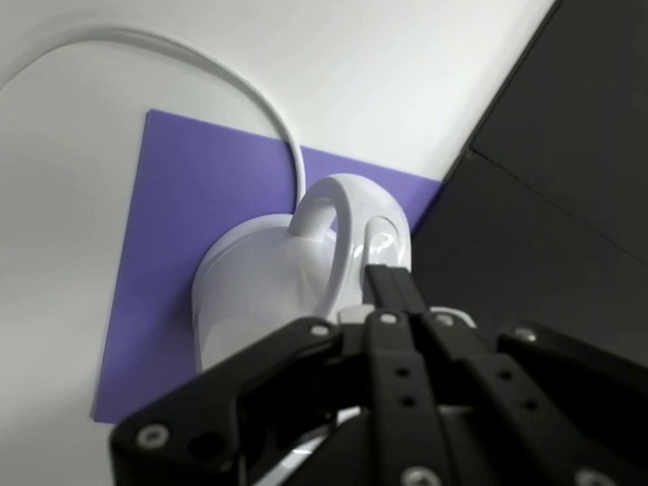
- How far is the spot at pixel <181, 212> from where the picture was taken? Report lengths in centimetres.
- Roughly 36.1 centimetres from the viewpoint.
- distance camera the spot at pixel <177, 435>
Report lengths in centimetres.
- Approximately 8.5 centimetres.
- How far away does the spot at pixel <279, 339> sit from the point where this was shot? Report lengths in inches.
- It's 4.6 inches away.
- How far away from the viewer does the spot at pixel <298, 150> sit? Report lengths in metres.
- Around 0.361 metres.
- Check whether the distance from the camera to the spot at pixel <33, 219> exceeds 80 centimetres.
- No.
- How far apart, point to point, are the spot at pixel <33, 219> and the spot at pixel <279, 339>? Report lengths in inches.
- Somewhere around 11.8 inches.
